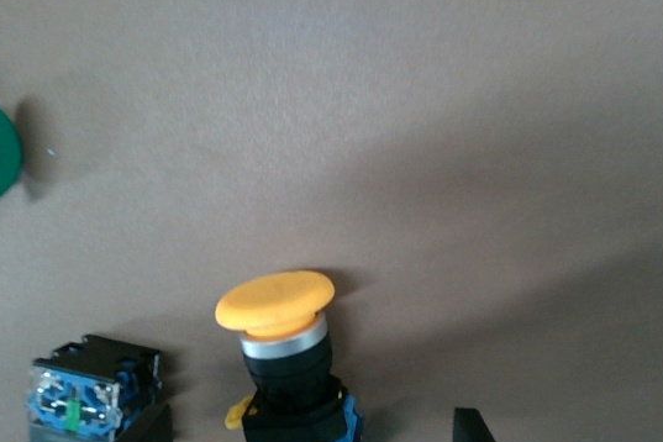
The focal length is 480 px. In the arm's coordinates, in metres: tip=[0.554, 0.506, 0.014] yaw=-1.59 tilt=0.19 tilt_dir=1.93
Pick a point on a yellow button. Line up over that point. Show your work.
Yellow button: pixel (285, 384)
Where the gripper would land: (317, 417)
Gap right in the picture ≈ -0.007 m
Gap up in the picture ≈ 0.018 m
Picture right, in the arm's axes = (cos(yaw), sin(yaw)) = (cos(-1.59), sin(-1.59)) = (-0.019, -1.000)
Picture up, in the arm's axes = (-sin(yaw), cos(yaw)) = (1.000, -0.019)
Move = gap right × picture right + gap up × picture up = -0.007 × (-0.019, -1.000) + 0.018 × (1.000, -0.019) = (0.018, 0.007) m
Target = tip + move = (0.554, 0.506) + (0.018, 0.007) = (0.572, 0.513) m
Length of the move = √(0.018² + 0.007²) = 0.019 m
Lined up before the move (within 0.02 m)? 0.019 < 0.02, so yes
